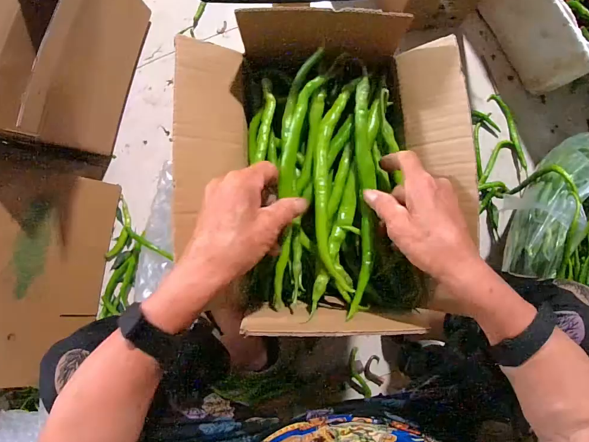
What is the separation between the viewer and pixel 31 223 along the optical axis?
53.0cm

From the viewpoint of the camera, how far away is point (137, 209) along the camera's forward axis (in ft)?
2.29

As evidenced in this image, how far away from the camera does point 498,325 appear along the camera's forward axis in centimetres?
25.2

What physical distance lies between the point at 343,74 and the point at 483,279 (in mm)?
266

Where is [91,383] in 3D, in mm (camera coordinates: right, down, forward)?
(-139, 116, 209)

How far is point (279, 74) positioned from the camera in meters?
0.40

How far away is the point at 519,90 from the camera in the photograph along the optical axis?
27.54 inches

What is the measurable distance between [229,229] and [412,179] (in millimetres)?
162

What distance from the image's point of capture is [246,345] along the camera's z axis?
60.1cm

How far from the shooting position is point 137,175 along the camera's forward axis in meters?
0.70

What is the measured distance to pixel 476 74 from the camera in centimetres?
70.4

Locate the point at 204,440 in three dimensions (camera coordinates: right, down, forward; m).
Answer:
(-0.095, 0.251, 0.351)

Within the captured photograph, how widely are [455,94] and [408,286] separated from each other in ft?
0.67

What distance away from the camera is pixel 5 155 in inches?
18.84

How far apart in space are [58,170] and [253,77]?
1.404 ft

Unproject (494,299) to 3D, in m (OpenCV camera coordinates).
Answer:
(0.159, 0.059, 0.250)
